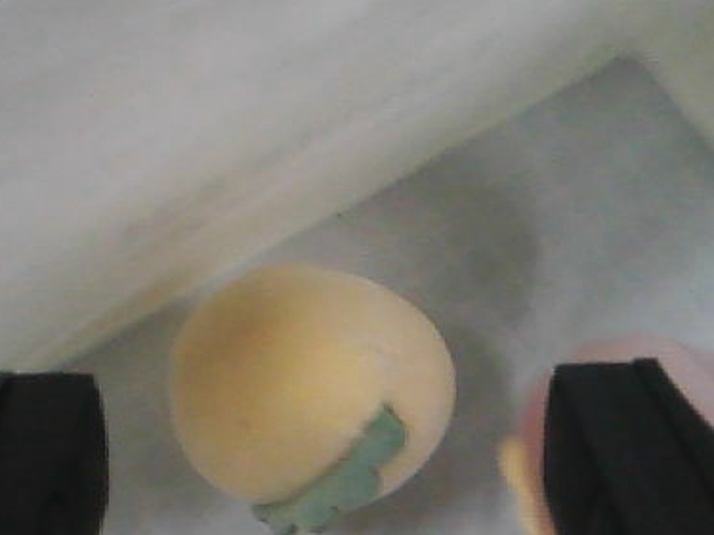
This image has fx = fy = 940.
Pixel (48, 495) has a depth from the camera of 3.6 inches.
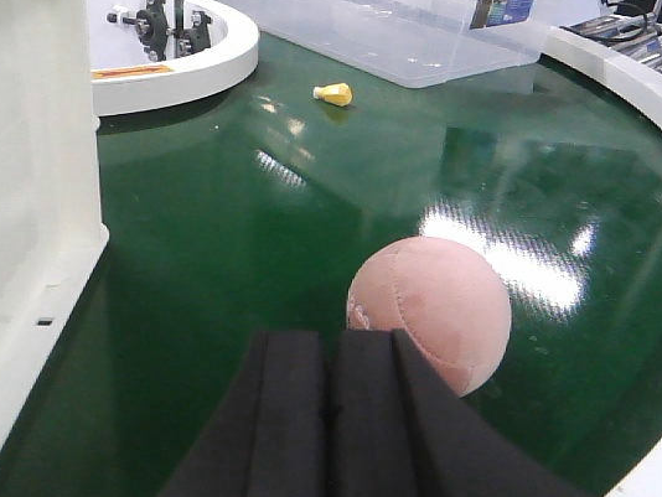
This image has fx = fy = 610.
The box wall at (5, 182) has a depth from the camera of 10.6 inches.
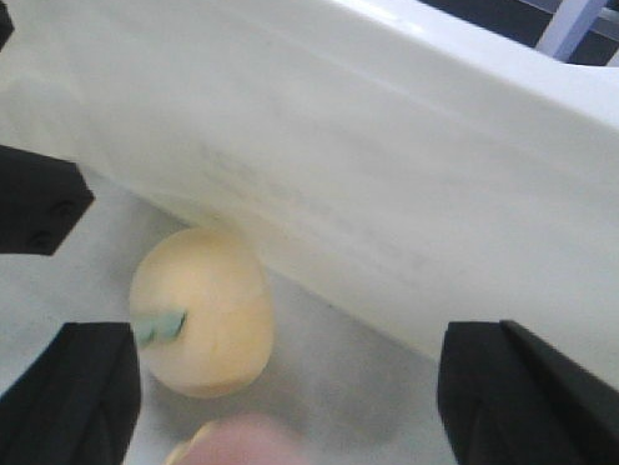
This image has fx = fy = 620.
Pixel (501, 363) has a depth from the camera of 3.9 inches.
